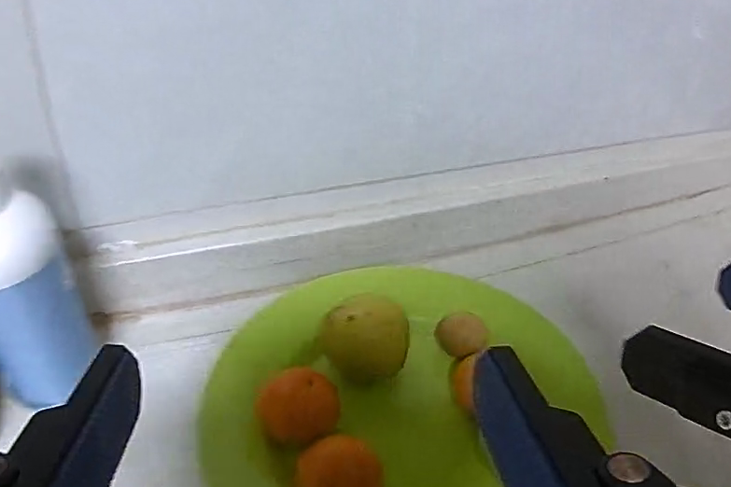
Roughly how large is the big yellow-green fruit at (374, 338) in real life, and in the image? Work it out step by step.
Actual size ≈ 4.8 cm
Endpoints: (319, 338), (409, 338)
Size in pixels = 409 − 319 = 90 px
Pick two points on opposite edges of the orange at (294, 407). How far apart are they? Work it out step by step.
Actual size ≈ 4.1 cm
Endpoints: (261, 424), (335, 388)
Size in pixels = √((335 − 261)² + (424 − 388)²) = 82 px
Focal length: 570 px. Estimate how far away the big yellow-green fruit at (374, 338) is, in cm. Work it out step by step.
Depth = focal length × actual size ÷ size in pixels = 570 × 4.8 ÷ 90 = 30.4 cm
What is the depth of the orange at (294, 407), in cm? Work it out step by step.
Depth = focal length × actual size ÷ size in pixels = 570 × 4.1 ÷ 82 = 28.5 cm
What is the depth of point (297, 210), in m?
0.37
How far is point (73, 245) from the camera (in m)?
0.34
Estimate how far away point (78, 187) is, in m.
0.32
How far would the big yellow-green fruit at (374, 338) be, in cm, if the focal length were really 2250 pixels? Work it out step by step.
Depth = focal length × actual size ÷ size in pixels = 2250 × 4.8 ÷ 90 = 120.0 cm
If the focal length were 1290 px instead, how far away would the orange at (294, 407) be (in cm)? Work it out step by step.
Depth = focal length × actual size ÷ size in pixels = 1290 × 4.1 ÷ 82 = 64.5 cm
